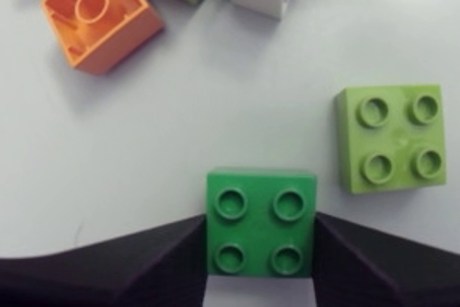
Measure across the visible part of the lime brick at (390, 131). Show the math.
True span ~ 3.1 cm
Endpoints: (388, 85), (394, 190)
Apparent span = sqrt((394 - 388)**2 + (190 - 85)**2) = 105 px
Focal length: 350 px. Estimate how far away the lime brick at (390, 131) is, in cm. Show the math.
Depth = focal length * true span / apparent span = 350 * 3.1 / 105 = 10.3 cm
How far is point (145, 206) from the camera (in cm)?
12.1
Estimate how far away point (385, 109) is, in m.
0.097
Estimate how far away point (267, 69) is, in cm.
12.0
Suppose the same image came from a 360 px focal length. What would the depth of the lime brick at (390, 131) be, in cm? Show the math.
Depth = focal length * true span / apparent span = 360 * 3.1 / 105 = 10.6 cm
